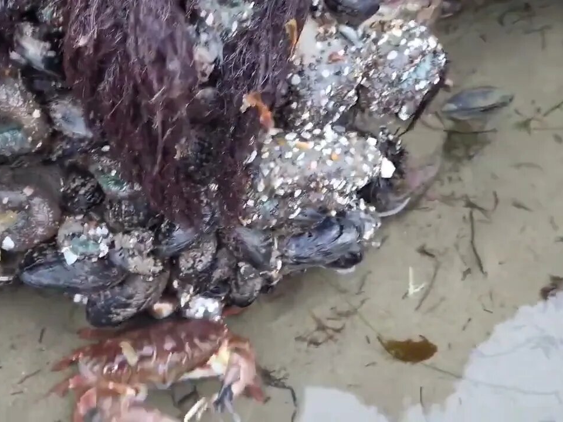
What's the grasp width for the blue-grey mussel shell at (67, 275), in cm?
3.0 cm

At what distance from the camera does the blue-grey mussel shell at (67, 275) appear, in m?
0.489 m

